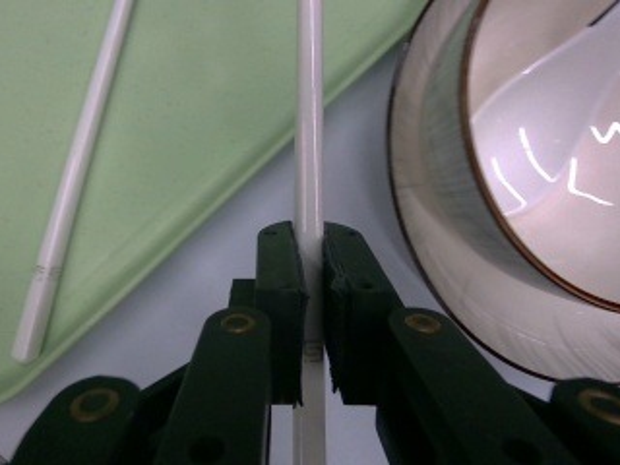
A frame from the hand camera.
1. Estimate the distance from the camera to the surface at [144, 283]. A rough figure will do. Tell me briefly.
Somewhere near 16 cm.
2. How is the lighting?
The lighting is rather dim, with bright reflections on the glossy spoon.
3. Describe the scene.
A dark gripper holds a pale, slender stick above a light surface. A similar stick lies on a green tray to the left. On the right, a white spoon rests in a bowl with a brown rim, which sits on a matching plate.
4. How much distance separates the camera from the chopstick @ [309, 117]? A rough figure will do. Tell me briefly.
Roughly 9 cm.
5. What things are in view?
Two pale sticks, green tray, bowl, spoon, plate, gripper
